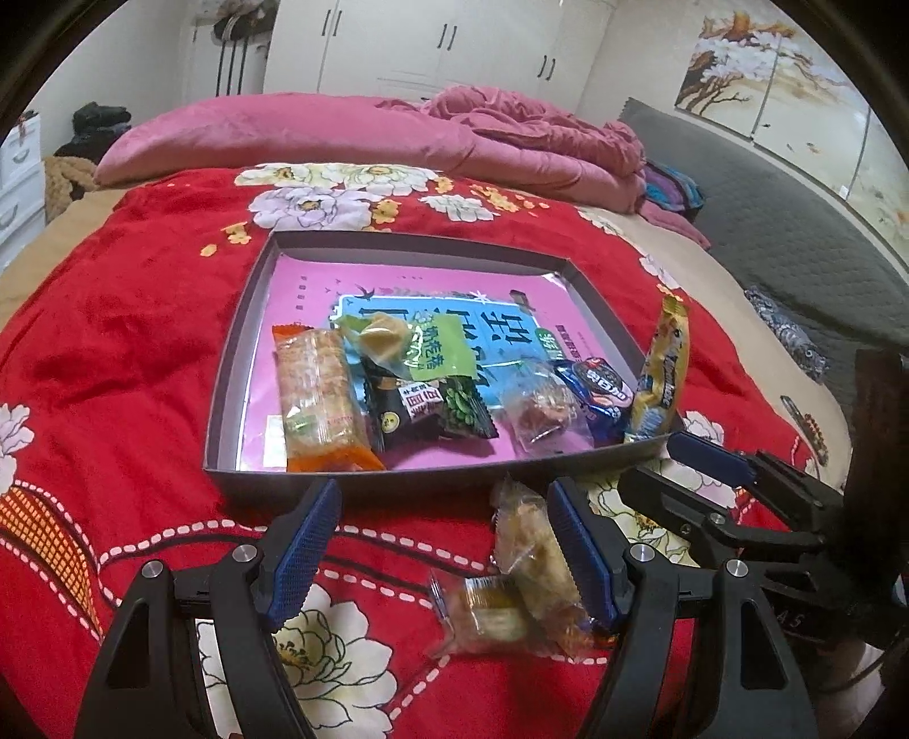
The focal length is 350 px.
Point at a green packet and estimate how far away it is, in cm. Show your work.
Pixel: (424, 350)
Endpoints: (352, 346), (470, 348)
Size in pixels = √((470 - 352)² + (348 - 346)²) = 118 px
Physical size ≈ 7.4 cm
Distance = focal length · physical size / size in pixels = 350 · 7.4 / 118 = 21.9 cm
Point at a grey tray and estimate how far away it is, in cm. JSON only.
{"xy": [276, 491], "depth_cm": 13.9}
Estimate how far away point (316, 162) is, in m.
0.46
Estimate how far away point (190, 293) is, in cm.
21.7
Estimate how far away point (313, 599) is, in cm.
12.7
